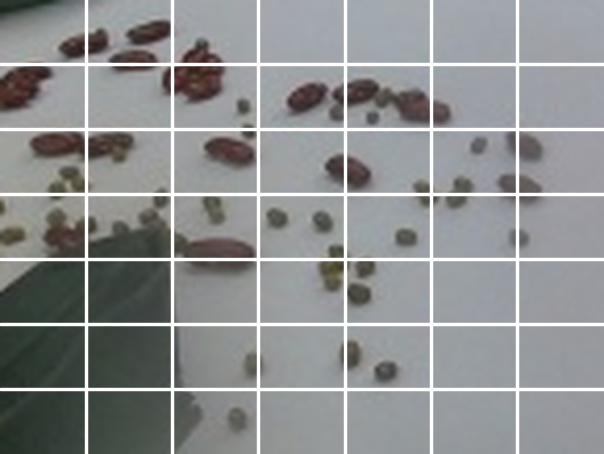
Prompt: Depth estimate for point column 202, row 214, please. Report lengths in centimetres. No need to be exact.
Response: 26

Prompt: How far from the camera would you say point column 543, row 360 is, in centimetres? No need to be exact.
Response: 19

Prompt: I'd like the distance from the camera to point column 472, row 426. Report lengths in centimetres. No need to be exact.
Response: 18

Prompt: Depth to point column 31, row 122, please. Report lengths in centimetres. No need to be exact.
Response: 31

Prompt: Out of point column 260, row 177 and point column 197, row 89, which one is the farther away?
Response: point column 197, row 89

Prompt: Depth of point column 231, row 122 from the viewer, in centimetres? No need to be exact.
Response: 30

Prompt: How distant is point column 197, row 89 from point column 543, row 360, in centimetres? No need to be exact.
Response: 17

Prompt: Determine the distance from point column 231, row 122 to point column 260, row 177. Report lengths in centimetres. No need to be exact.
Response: 4

